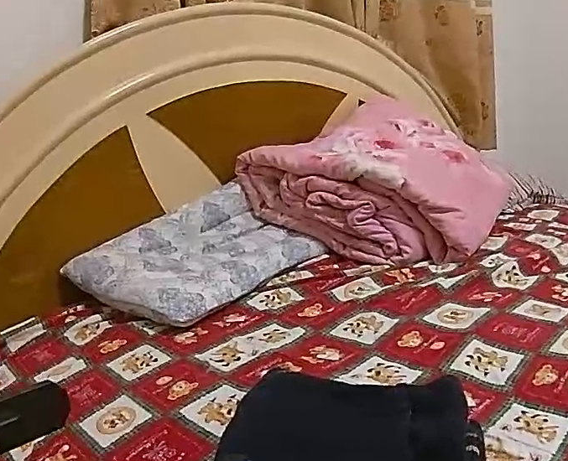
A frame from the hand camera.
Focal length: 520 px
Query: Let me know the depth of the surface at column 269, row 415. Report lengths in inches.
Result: About 16.9 in
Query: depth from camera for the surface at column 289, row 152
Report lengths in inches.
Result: About 42.1 in
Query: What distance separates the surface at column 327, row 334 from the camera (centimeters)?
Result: About 70.4 cm
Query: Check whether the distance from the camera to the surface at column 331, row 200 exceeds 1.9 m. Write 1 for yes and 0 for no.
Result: 0
